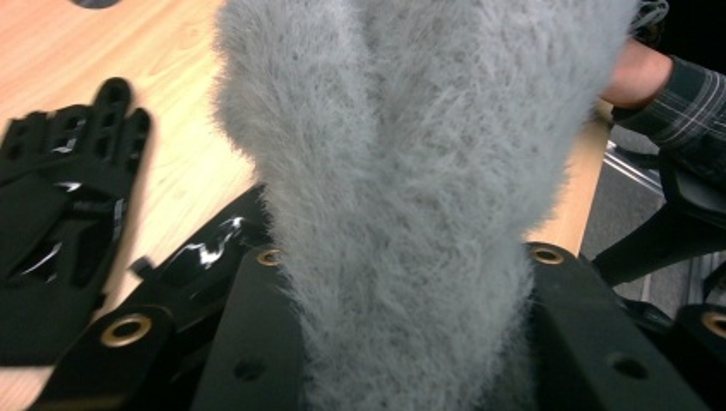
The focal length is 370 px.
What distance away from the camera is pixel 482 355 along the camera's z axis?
6.1 cm

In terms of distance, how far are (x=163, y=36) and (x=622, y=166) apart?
5.229ft

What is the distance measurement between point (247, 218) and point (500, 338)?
24.6 cm

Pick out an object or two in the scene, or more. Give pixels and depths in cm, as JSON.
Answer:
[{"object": "black glove", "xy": [59, 213], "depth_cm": 25.7}]

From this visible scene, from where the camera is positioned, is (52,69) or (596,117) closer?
(52,69)

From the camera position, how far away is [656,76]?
1.112 feet

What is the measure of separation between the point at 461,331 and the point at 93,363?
5.6 centimetres

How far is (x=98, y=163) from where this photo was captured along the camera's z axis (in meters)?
0.271

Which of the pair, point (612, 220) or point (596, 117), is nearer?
point (596, 117)

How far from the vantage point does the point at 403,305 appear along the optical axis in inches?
2.36

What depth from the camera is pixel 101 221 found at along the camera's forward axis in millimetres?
262

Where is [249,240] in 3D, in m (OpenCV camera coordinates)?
(-0.085, 0.026, 0.277)

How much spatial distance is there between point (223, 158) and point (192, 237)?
73 millimetres

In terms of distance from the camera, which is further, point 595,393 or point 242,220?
point 242,220

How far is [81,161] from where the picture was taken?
26.9 centimetres

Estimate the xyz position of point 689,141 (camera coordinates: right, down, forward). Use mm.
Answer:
(311, -62, 352)

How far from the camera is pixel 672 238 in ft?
1.519

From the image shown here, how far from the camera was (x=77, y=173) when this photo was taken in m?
0.266
